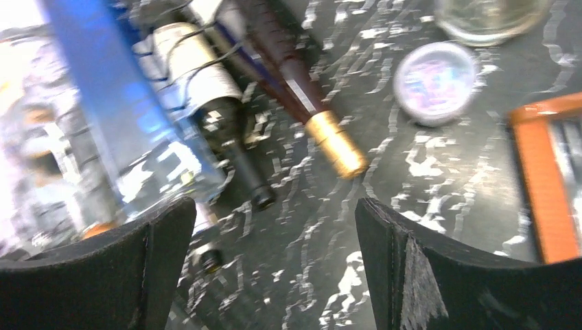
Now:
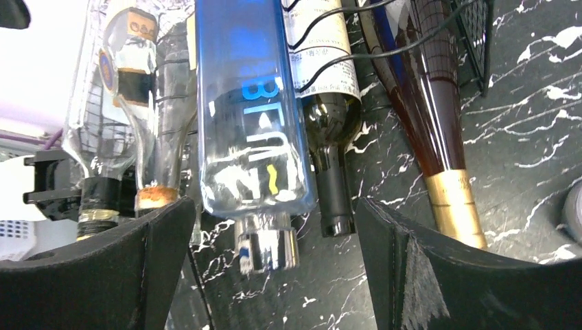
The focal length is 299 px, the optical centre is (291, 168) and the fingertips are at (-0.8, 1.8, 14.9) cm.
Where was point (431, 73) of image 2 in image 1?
[279, 57]
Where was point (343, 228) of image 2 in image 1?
[266, 196]
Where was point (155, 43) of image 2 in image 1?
[57, 121]
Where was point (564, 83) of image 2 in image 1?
[368, 25]
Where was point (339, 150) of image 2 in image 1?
[239, 140]
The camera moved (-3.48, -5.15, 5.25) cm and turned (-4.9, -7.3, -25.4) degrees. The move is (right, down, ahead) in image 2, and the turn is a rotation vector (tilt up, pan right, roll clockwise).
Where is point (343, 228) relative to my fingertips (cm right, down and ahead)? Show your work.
In image 1: (266, 196)
Lens distortion: small
Without the rotation = (266, 196) rotated by (4.9, 7.3, 25.4) degrees = (299, 166)
Parallax in y = 166 - 228 = -62 px
Pixels from centre = 166 - 168 = -2 px
Depth = (focal length * move down - pixels from centre * move ahead) / parallax = (299 * (-5.15) - (-2) * 5.25) / (-62) = (-1539.85 - (-10.5)) / (-62) = -1529.35 / (-62) = 24.7 cm
Right of the camera = (x - centre x) * depth / focal length = (343 - 291) * 24.7 / 299 = 4.3 cm
Down from the camera = (y - centre y) * depth / focal length = (228 - 168) * 24.7 / 299 = 5.0 cm
Offset = (right, down, depth) - fingertips = (4.3, 5.0, 24.7) - (-0.8, 1.8, 14.9) = (5.1, 3.2, 9.8) cm
Between the fingers? no
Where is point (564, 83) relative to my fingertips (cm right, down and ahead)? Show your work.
In image 1: (368, 25)
Lens distortion: small
Without the rotation = (368, 25) rotated by (4.9, 7.3, 25.4) degrees = (480, 45)
Parallax in x = 480 - 564 = -84 px
Pixels from centre = 480 - 291 = 189 px
Depth = (focal length * move right - pixels from centre * move ahead) / parallax = (299 * (-3.48) - 189 * 5.25) / (-84) = (-1040.52 - 992.25) / (-84) = -2032.77 / (-84) = 24.2 cm
Right of the camera: about 22.4 cm
Down from the camera: about -6.9 cm
Offset = (right, down, depth) - fingertips = (22.4, -6.9, 24.2) - (-0.8, 1.8, 14.9) = (23.2, -8.7, 9.3) cm
Between the fingers? no
